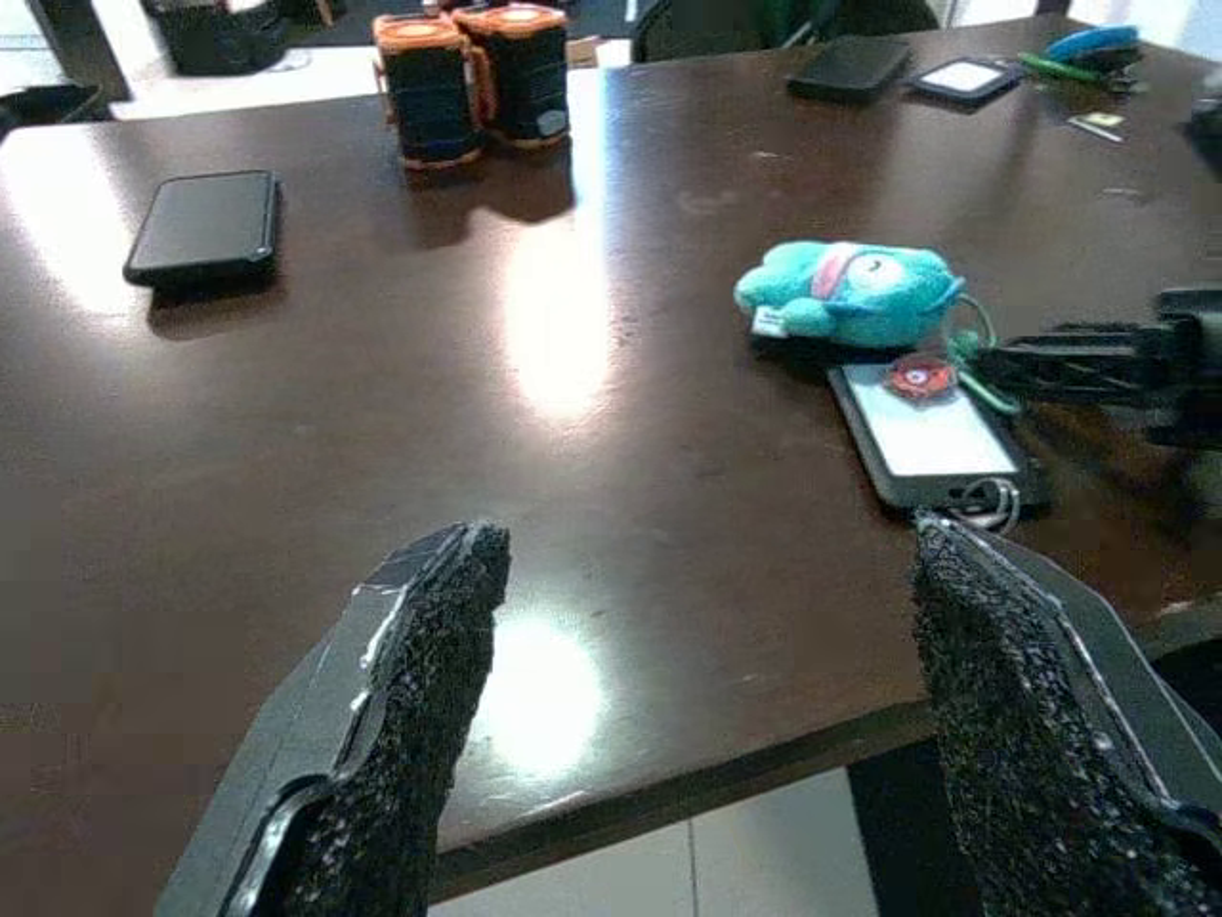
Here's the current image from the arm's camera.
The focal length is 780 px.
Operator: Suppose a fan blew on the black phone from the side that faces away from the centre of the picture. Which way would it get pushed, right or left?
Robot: Right
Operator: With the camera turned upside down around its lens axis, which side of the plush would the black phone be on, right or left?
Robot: Right
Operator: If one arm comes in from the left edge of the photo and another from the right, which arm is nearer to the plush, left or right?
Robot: Right
